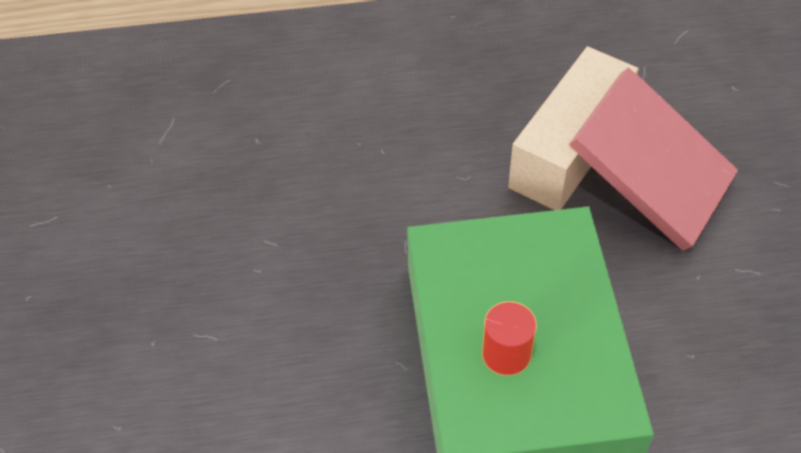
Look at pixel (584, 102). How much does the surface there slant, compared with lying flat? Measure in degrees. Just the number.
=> 0
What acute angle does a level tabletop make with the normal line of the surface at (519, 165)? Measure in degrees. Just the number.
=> 0
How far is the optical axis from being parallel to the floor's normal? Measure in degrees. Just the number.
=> 36
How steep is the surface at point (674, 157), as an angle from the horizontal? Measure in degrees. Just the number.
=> 29
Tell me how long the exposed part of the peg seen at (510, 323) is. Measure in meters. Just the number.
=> 0.027
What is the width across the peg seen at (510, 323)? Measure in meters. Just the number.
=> 0.023
